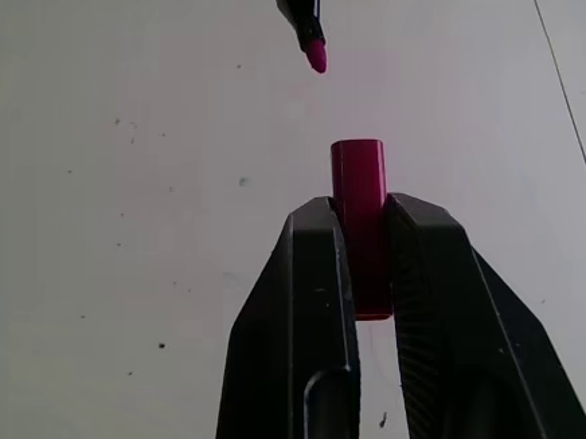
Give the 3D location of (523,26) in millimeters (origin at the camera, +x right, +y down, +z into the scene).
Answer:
(141, -118, 319)

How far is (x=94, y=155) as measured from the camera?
197mm

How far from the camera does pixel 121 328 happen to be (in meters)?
0.18

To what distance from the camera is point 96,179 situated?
0.19m

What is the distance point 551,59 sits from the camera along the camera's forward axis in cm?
31.6

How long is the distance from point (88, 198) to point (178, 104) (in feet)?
0.18

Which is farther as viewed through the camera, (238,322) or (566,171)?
(566,171)

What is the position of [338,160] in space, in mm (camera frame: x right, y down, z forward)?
(8, -11, 99)

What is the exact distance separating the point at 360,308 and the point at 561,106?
0.27 meters

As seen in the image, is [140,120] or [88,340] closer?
[88,340]

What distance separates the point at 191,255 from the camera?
196mm

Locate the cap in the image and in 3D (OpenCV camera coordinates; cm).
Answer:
(359, 216), at (1.2, -0.1, 9.6)

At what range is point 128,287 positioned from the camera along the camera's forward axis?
0.18 metres

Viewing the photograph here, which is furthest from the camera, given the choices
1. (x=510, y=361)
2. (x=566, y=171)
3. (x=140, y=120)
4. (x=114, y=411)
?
(x=566, y=171)

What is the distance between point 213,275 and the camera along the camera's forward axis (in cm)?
19.6

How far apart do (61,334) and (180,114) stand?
97mm

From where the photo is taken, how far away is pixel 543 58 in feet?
1.03
